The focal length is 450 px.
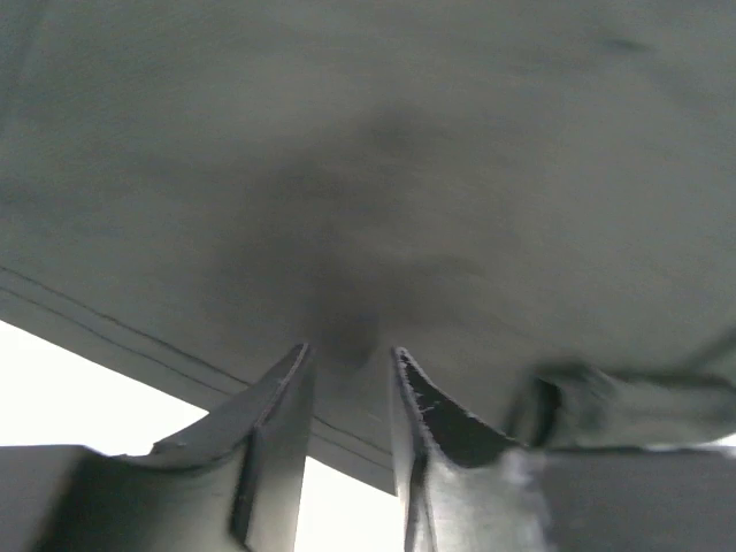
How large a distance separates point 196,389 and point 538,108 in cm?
15.7

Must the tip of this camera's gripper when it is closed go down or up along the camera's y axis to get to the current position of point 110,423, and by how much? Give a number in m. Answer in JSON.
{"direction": "down", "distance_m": 0.031}

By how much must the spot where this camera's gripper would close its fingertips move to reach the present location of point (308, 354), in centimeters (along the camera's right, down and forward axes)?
(-1.1, -0.2, -1.6)

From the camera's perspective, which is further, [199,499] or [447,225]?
[447,225]

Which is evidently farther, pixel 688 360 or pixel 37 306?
pixel 688 360

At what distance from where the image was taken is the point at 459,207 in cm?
15.4

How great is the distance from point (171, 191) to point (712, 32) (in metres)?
0.18

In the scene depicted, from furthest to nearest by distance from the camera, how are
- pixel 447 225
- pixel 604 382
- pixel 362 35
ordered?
pixel 604 382, pixel 447 225, pixel 362 35

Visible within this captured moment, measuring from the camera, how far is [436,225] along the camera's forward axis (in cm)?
15.5

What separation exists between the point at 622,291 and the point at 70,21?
0.20 meters

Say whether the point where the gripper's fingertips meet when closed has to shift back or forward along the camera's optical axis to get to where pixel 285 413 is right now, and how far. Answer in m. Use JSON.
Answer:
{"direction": "back", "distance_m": 0.055}

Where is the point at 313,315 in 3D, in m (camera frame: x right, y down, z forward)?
(-0.022, 0.013, 0.162)

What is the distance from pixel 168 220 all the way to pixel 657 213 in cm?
17.1

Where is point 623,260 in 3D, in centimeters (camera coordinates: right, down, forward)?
(9.3, -0.7, 16.7)

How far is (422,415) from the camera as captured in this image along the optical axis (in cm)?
8.7

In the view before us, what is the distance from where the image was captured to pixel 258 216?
148 mm

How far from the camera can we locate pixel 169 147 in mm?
138

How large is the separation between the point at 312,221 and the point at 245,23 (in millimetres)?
61

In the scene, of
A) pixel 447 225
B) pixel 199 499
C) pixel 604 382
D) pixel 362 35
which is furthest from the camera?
pixel 604 382

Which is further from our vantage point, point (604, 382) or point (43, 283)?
point (604, 382)

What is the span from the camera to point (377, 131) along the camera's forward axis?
0.14 metres

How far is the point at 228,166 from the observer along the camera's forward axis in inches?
5.58

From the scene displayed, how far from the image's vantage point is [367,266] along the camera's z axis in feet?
0.52

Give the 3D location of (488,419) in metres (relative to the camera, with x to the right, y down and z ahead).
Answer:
(0.047, 0.058, 0.187)

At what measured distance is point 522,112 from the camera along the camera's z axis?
0.14 metres

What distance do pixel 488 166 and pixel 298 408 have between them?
98 mm

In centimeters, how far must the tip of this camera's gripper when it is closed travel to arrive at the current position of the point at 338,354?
2.2
